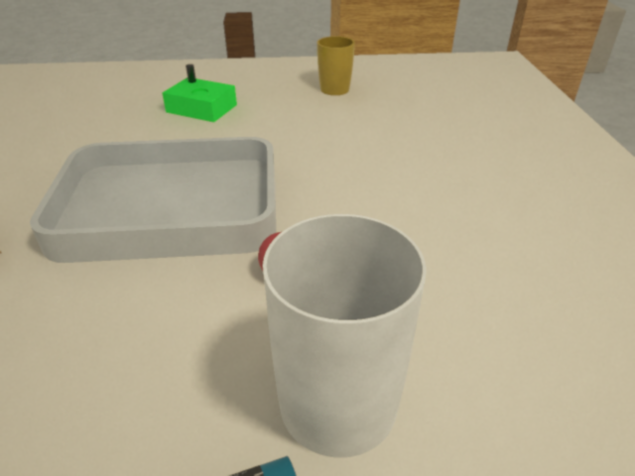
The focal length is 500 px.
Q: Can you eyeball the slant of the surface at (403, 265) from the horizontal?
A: 90 degrees
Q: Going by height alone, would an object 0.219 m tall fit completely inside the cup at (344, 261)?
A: no
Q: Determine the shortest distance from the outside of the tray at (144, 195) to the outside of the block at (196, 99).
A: 0.102 m
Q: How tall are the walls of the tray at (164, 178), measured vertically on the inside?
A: 0.025 m
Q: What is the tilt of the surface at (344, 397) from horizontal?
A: 89 degrees
